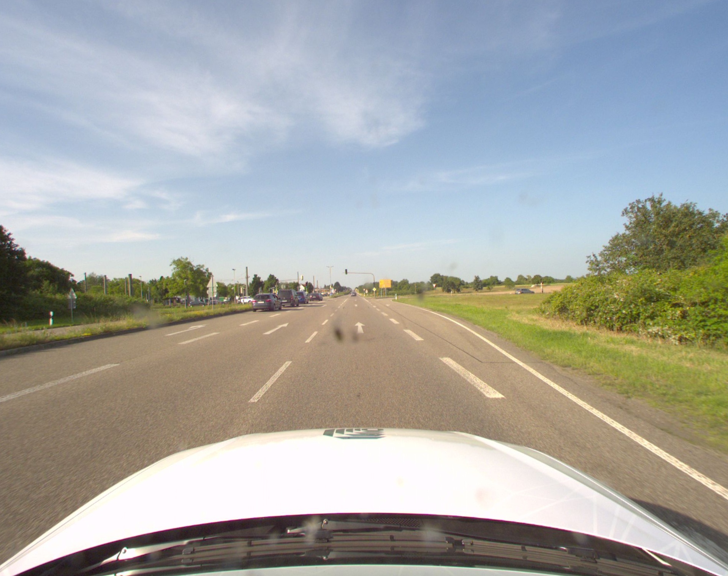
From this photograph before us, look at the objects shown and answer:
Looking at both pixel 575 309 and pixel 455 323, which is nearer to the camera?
pixel 575 309

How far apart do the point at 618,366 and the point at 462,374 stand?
291 cm

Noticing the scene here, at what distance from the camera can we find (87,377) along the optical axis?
6464mm

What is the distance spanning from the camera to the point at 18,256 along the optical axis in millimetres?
28056

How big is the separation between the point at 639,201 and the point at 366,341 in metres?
20.9

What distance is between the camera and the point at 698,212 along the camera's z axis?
66.4ft

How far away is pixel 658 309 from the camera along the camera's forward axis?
11925 millimetres

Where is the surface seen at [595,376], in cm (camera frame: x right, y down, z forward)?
(394, 149, 649)

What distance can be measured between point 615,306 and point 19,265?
132 feet

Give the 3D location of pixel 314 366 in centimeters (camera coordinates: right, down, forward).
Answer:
(-104, 158, 748)

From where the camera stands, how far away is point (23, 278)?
93.1ft

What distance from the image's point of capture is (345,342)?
10667 mm

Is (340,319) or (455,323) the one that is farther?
(340,319)

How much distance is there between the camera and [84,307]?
124 feet

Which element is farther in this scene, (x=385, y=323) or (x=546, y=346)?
(x=385, y=323)

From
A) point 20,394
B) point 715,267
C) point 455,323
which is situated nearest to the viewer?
point 20,394

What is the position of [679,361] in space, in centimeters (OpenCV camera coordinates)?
(572, 133, 696)

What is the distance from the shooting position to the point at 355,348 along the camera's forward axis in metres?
9.69

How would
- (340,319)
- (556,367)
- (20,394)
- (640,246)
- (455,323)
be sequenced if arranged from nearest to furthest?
(20,394)
(556,367)
(455,323)
(340,319)
(640,246)

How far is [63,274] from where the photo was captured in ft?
200

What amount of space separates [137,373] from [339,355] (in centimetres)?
411

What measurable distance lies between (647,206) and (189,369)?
83.8 feet

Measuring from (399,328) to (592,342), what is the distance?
673 cm
